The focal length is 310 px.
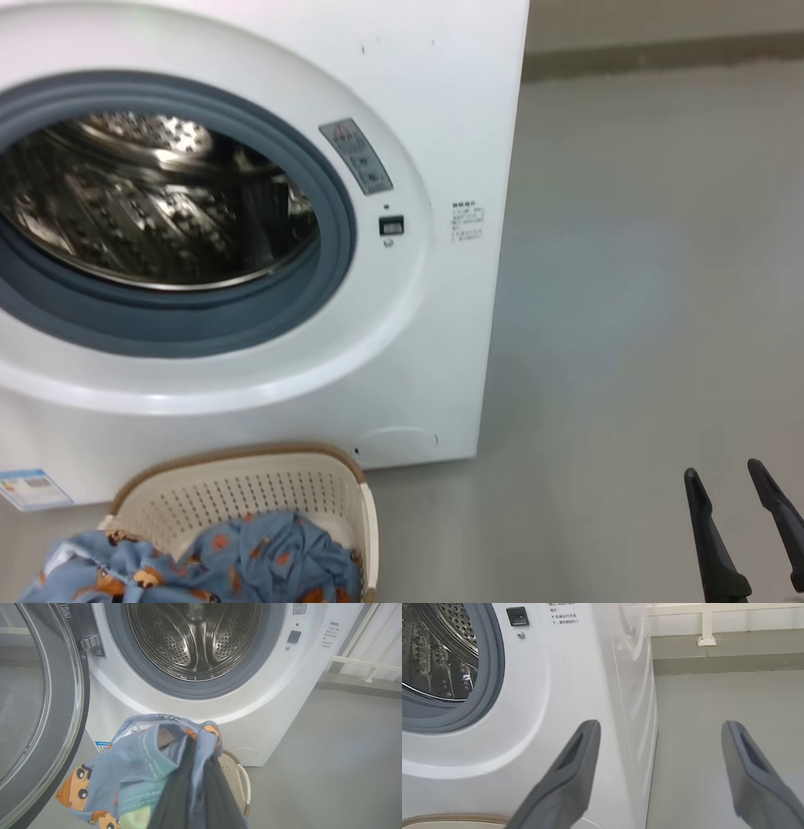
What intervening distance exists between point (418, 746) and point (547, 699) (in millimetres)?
262

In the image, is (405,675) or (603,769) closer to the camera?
(603,769)

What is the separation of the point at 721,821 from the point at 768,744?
0.266 metres

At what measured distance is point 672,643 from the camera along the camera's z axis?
3.810 feet

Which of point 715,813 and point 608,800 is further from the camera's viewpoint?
point 715,813

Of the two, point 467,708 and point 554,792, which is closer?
point 554,792

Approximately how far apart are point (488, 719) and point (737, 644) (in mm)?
947

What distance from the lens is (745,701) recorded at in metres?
0.906

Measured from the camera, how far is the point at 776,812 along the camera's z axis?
0.221 feet

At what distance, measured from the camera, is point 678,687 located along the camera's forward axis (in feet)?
3.398

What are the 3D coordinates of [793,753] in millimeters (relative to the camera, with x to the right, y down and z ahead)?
(454, 94, 691)

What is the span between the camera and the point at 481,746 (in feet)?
1.622

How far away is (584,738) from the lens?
9.7 centimetres

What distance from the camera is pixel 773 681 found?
96.1 cm

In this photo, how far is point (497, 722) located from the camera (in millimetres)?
461

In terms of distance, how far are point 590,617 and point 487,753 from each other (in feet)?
0.933

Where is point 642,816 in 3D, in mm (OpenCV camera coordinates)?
(72, 180, 572)

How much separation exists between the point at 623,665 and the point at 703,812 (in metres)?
0.370

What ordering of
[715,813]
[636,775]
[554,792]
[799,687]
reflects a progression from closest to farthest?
[554,792] → [636,775] → [715,813] → [799,687]

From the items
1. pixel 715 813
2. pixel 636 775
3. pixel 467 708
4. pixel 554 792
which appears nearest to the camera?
pixel 554 792

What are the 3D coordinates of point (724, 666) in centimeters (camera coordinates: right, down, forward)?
(43.5, -17.6, 104.9)

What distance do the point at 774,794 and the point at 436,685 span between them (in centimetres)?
57.5

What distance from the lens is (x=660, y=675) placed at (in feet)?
3.690
